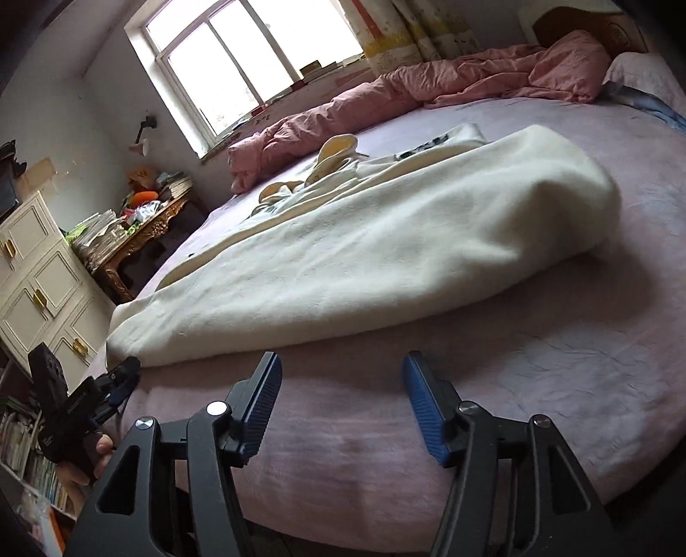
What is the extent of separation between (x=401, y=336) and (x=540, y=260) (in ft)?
0.287

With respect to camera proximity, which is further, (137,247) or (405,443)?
(137,247)

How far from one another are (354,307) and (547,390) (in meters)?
0.103

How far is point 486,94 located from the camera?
556mm

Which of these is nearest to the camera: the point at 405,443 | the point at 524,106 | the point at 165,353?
the point at 405,443

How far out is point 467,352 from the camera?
11.1cm

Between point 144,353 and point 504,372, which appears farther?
point 144,353

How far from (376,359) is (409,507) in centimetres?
7.8

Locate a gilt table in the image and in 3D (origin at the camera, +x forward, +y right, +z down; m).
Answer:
(142, 231), at (1.137, -1.122, -0.320)

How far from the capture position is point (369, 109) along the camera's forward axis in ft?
2.990

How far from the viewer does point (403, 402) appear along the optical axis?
0.109 meters

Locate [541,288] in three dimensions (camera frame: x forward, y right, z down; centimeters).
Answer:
(11.3, 10.8, 0.0)

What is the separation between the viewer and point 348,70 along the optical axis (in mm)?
1033

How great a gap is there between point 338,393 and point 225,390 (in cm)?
9.1

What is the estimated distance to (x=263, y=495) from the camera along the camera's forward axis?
3.75 inches

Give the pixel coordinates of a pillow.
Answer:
(643,72)

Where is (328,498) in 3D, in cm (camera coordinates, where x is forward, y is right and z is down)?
(8.6, -0.6, 9.0)

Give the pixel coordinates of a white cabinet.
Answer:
[38, 282]

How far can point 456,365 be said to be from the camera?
109mm

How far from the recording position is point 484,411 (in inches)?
2.68
